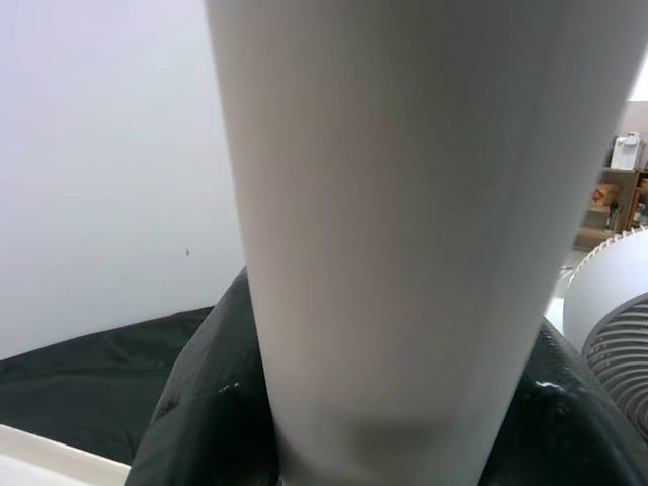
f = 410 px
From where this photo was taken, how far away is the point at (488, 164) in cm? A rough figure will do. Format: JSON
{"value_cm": 5}
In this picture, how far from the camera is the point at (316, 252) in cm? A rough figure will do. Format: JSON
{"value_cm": 5}
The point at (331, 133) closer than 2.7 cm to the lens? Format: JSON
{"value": false}
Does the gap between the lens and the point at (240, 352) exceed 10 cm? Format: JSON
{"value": false}
